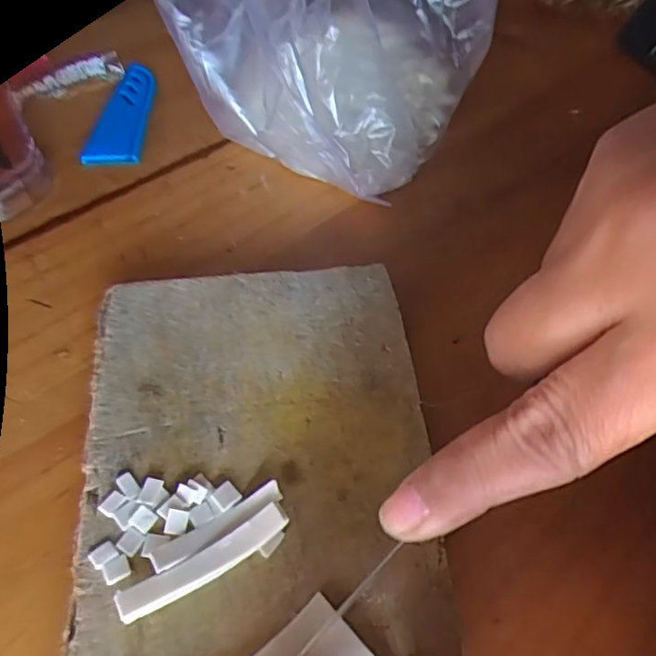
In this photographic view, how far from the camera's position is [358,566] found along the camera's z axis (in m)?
0.161

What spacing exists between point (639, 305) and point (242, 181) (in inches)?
7.94

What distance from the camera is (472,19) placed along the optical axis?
284mm

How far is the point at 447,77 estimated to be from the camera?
0.302 m

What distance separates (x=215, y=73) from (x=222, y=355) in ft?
0.432

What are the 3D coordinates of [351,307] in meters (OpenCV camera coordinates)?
(0.008, -0.007, 0.213)

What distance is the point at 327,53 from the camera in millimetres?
237

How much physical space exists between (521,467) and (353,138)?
0.169m

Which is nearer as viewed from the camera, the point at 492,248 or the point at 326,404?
the point at 326,404

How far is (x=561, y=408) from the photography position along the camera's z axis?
0.127 metres

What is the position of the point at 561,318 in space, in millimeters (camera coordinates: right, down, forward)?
(52, -2, 133)

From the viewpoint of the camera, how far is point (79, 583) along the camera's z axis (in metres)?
0.155

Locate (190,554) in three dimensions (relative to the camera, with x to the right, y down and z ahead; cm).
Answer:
(-3.7, 6.0, 15.9)

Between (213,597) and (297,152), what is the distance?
178 mm

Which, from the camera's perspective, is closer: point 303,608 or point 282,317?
point 303,608

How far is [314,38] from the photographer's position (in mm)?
240

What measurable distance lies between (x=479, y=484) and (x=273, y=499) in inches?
2.41

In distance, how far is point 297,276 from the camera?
22.2 cm

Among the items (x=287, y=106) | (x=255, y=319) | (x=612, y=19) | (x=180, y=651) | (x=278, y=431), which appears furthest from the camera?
(x=612, y=19)

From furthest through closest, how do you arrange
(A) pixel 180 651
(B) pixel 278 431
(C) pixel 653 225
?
(B) pixel 278 431 → (A) pixel 180 651 → (C) pixel 653 225

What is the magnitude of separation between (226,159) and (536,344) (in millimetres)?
199

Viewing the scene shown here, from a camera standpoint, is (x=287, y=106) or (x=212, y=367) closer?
(x=212, y=367)

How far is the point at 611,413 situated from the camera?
4.75 inches
